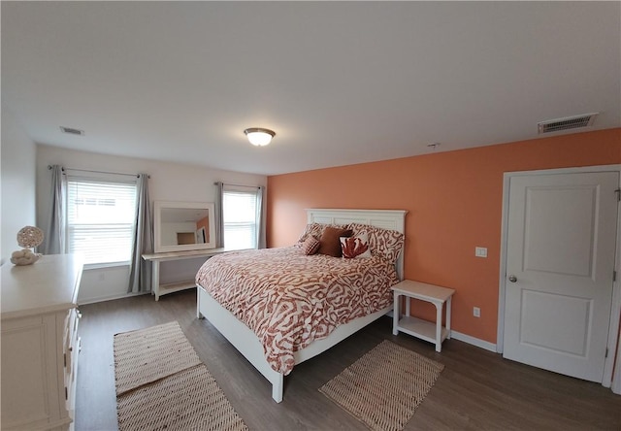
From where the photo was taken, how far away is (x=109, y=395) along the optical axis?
78.4 inches

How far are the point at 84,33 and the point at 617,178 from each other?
13.1ft

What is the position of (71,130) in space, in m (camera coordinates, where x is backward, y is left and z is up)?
(-2.67, 2.66, 0.94)

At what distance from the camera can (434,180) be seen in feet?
10.6

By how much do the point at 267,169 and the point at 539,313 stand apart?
180 inches

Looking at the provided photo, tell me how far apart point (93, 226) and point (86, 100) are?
111 inches

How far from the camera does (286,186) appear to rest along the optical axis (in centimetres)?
553

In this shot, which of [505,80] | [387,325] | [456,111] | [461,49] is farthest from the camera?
[387,325]

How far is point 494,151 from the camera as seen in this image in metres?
2.78

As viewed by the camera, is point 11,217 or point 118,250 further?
point 118,250

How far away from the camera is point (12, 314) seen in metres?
1.08

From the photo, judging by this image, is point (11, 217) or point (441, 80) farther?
point (11, 217)

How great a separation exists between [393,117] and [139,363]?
338cm

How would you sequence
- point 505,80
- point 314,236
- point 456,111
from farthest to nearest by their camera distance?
1. point 314,236
2. point 456,111
3. point 505,80

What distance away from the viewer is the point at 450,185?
122 inches

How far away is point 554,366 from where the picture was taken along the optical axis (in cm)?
241

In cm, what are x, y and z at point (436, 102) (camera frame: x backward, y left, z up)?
(-178, -93, 84)

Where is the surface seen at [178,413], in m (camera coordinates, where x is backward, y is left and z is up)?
(-1.85, 1.02, -1.52)

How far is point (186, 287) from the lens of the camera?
4352mm

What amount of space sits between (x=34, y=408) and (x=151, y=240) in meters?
3.48

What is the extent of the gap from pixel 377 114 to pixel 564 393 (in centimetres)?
295

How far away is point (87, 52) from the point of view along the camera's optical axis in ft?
4.26

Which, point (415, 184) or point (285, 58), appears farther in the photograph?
point (415, 184)
